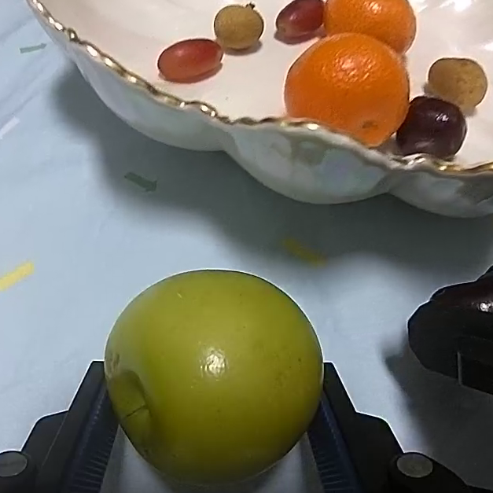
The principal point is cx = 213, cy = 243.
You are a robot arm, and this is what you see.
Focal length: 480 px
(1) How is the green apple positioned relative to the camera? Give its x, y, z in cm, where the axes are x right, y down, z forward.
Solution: (0.1, 1.9, 8.6)
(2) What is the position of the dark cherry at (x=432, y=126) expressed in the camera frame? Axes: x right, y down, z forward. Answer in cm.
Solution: (8.4, -4.7, 16.6)
